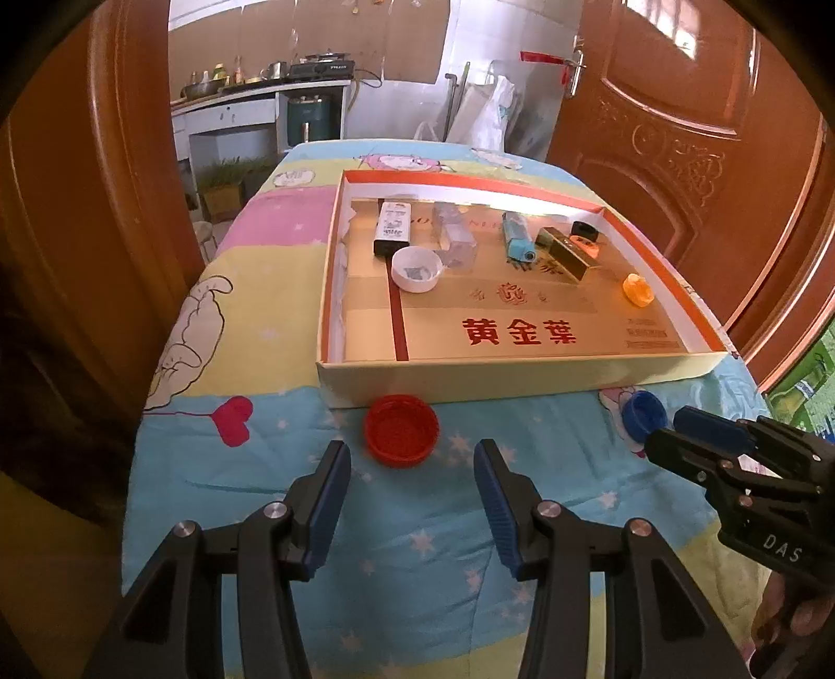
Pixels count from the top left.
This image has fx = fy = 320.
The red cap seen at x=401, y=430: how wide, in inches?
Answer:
1.3 inches
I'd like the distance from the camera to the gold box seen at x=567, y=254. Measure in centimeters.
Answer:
22.1 centimeters
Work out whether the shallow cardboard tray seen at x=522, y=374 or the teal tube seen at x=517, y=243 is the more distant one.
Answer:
The teal tube
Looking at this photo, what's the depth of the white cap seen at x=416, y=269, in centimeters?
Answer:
19.0 centimeters
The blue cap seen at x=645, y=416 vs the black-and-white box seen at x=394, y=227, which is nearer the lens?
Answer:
The blue cap
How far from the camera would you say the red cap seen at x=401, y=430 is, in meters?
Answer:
0.134 meters
